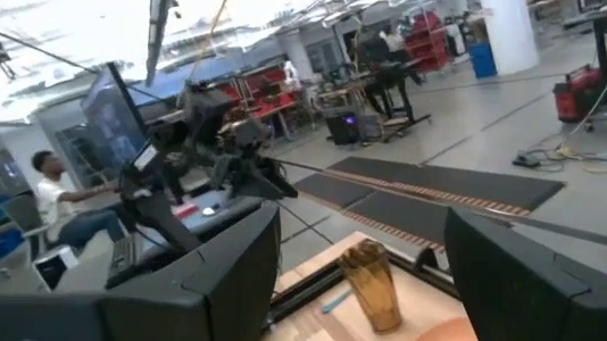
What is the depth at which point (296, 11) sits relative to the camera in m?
5.77

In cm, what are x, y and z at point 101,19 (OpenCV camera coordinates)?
(-240.1, -180.1, 449.9)

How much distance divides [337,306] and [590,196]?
8.238 ft

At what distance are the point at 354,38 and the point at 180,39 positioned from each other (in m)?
2.69

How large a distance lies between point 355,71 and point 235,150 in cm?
567.0

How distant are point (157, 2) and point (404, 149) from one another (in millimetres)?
3457

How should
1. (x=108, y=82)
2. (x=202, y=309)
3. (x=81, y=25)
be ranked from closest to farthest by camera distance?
1. (x=202, y=309)
2. (x=108, y=82)
3. (x=81, y=25)

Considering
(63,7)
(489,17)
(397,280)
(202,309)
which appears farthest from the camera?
(489,17)

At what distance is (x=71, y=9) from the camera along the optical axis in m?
4.17

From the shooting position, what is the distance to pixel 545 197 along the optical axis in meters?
2.64

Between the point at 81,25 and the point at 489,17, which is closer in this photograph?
the point at 81,25

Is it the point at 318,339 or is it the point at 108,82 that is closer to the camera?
the point at 318,339

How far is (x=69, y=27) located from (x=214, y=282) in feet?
17.87

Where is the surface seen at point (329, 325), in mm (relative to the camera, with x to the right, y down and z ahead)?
(56, 329, 783)

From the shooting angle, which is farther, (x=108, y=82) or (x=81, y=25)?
(x=81, y=25)

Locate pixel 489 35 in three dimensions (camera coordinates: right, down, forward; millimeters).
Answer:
(3005, -2176, 5670)

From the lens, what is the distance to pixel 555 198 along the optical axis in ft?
8.43

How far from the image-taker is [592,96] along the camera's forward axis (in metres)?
3.38

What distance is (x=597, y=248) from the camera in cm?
196.0

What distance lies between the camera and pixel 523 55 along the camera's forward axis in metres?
5.50

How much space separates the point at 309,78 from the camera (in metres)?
6.12

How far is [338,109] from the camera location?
6.19 m

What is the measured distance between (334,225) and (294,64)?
338.4cm
